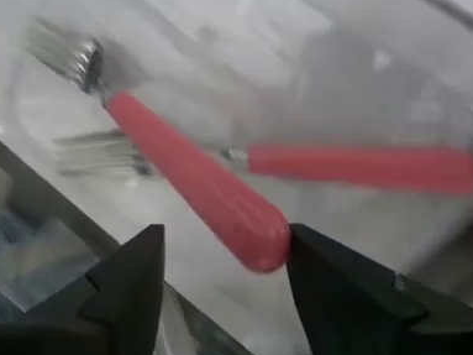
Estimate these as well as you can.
[INFO] gripper lateral delta to the pink handle at (246,222): right: 5 millimeters
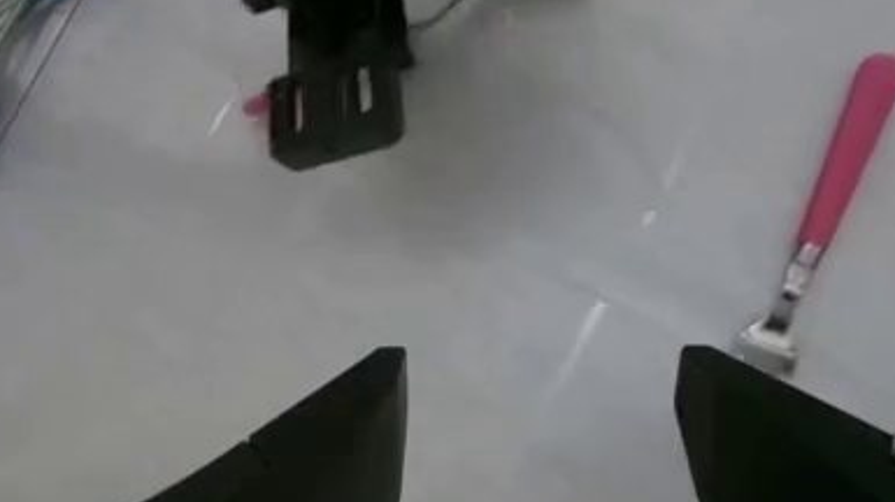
[INFO] gripper lateral delta to the slim pink-handled metal fork at (768,342): right: 116 millimeters
